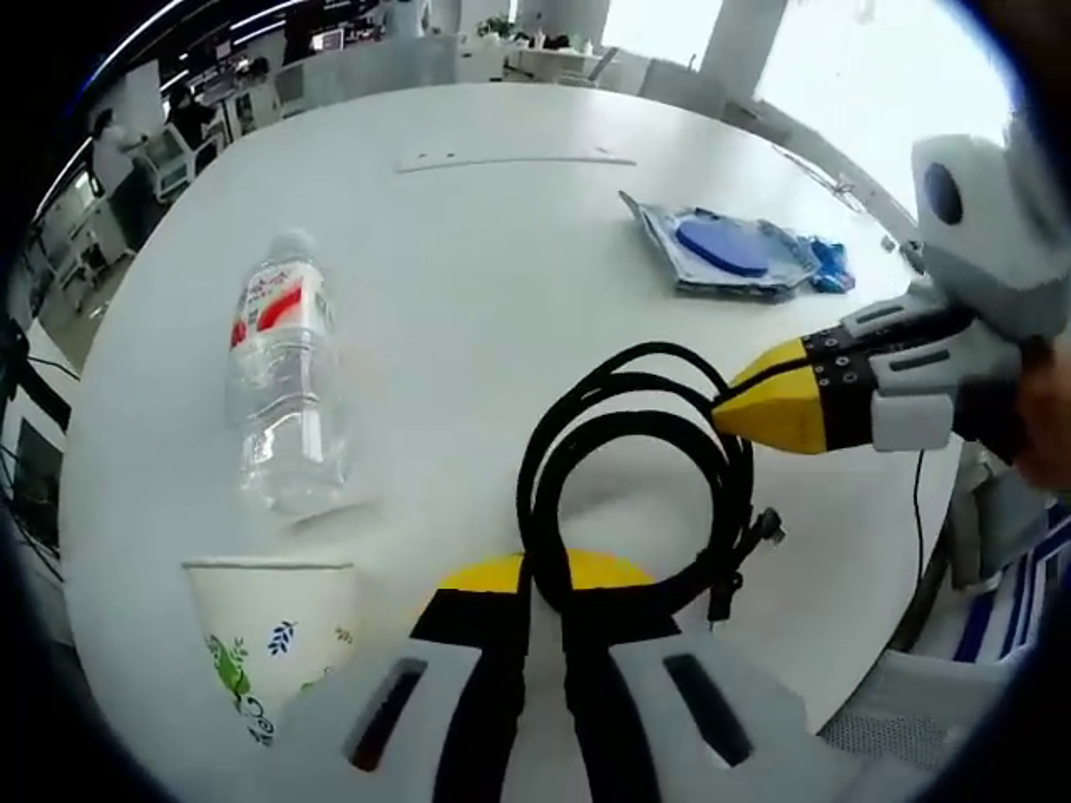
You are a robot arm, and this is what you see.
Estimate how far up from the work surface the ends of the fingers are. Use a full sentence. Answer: To bring its tips level with the work surface, the hand must descend 0.9 inches.
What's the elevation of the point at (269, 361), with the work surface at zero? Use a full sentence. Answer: Measured up from the work surface, the point at (269, 361) is at 2.0 inches.
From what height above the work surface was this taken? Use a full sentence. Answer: The camera is 6.1 inches above the work surface.
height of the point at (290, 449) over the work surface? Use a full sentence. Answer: The point at (290, 449) is 1.5 inches above the work surface.
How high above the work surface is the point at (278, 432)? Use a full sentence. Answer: Relative to the work surface, the height of the point at (278, 432) is 1.6 inches.
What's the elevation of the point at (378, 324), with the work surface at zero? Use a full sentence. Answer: Relative to the work surface, the height of the point at (378, 324) is 0.0 inches.
